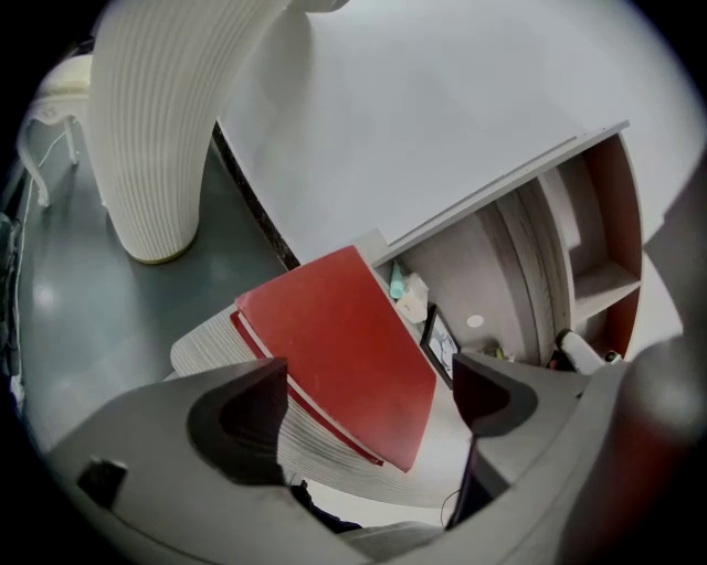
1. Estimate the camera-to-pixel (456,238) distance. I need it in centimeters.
35 centimeters
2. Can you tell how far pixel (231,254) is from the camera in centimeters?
58 centimeters
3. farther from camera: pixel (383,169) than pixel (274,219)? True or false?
false
